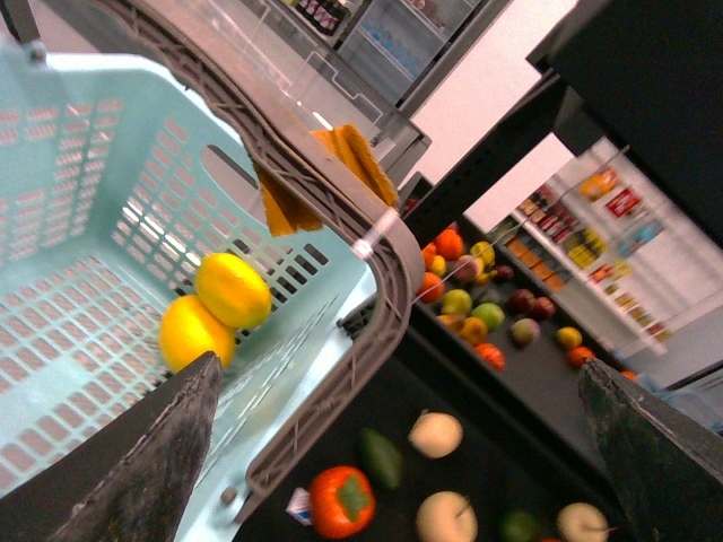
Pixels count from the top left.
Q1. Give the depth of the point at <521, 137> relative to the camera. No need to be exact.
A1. 71 cm

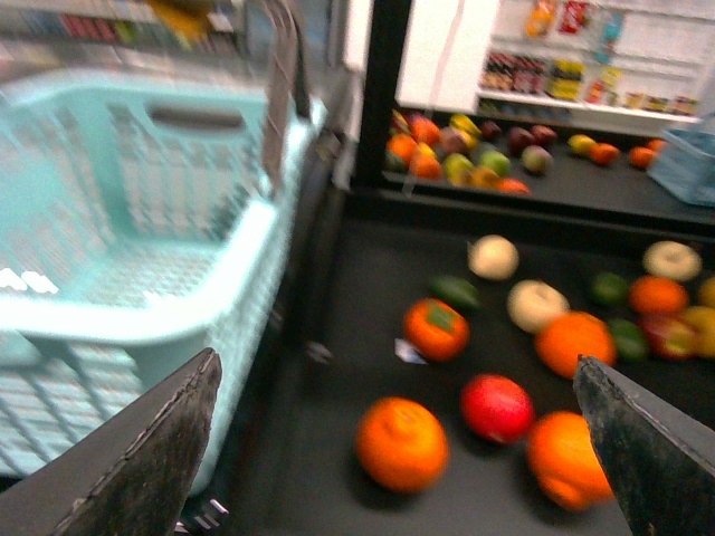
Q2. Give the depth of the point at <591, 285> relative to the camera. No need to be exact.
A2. 85 cm

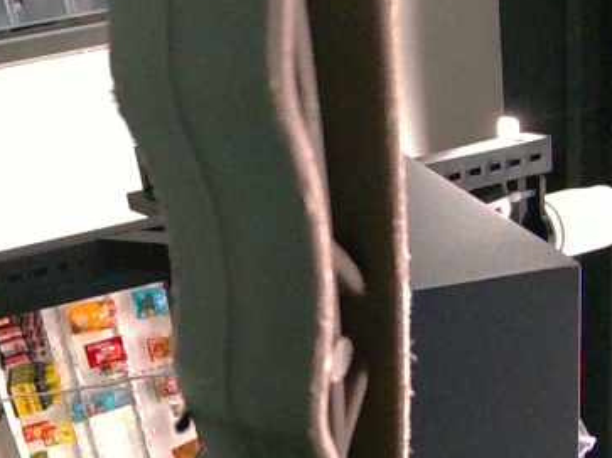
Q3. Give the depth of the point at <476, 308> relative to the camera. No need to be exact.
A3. 31 cm

